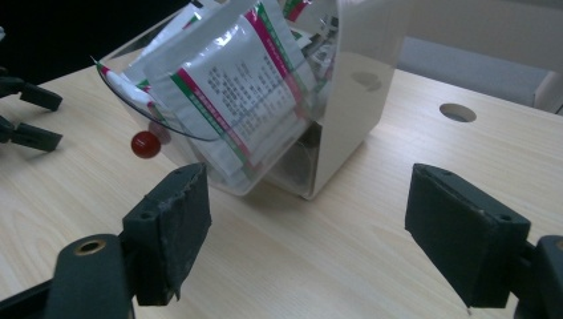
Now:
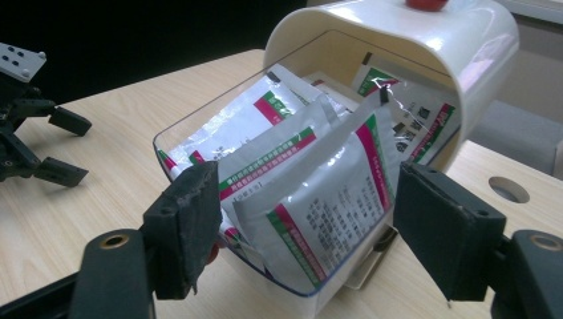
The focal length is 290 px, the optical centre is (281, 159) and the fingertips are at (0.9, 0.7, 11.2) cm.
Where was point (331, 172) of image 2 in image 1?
[225, 47]
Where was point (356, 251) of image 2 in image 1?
[268, 123]
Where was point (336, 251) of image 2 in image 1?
[246, 118]
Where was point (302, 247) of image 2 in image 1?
[210, 110]
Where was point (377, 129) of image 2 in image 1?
[268, 16]
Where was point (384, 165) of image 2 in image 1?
[282, 50]
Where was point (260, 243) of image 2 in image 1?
[173, 105]
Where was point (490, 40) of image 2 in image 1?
out of view
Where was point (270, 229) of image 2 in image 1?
[176, 90]
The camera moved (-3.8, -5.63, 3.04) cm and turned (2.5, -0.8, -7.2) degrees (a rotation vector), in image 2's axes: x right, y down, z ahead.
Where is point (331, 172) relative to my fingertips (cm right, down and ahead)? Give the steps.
Same point in image 1: (225, 47)
Lens distortion: small
Corrected for the turn = (225, 47) rotated by (-2.5, 0.8, 7.2) degrees = (243, 56)
Disparity in y = 56 − 172 = -116 px
Pixels from centre = 56 − 159 = -103 px
Depth = (focal length × move down − pixels from centre × move ahead) / disparity = (290 × (-5.63) − (-103) × 3.04) / (-116) = (-1632.7 − (-313.12)) / (-116) = -1319.58 / (-116) = 11.4 cm
Right of the camera = (x − centre x) × depth / focal length = (331 − 281) × 11.4 / 290 = 2.0 cm
Down from the camera = (y − centre y) × depth / focal length = (172 − 159) × 11.4 / 290 = 0.5 cm
From the fingertips = (right, down, depth) − fingertips = (2.0, 0.5, 11.4) − (0.9, 0.7, 11.2) = (1.1, -0.2, 0.2) cm
Is that point where the fingertips would close? yes
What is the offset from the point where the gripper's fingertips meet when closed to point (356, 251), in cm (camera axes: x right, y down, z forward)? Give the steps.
Same point in image 1: (268, 123)
Lens distortion: small
Corrected for the turn = (268, 123) rotated by (-2.5, 0.8, 7.2) degrees = (276, 135)
Disparity in y = 135 − 251 = -116 px
Pixels from centre = 135 − 159 = -24 px
Depth = (focal length × move down − pixels from centre × move ahead) / disparity = (290 × (-5.63) − (-24) × 3.04) / (-116) = (-1632.7 − (-72.96)) / (-116) = -1559.74 / (-116) = 13.4 cm
Right of the camera = (x − centre x) × depth / focal length = (356 − 281) × 13.4 / 290 = 3.5 cm
Down from the camera = (y − centre y) × depth / focal length = (251 − 159) × 13.4 / 290 = 4.3 cm
From the fingertips = (right, down, depth) − fingertips = (3.5, 4.3, 13.4) − (0.9, 0.7, 11.2) = (2.6, 3.6, 2.2) cm
Is that point where the fingertips would close? no
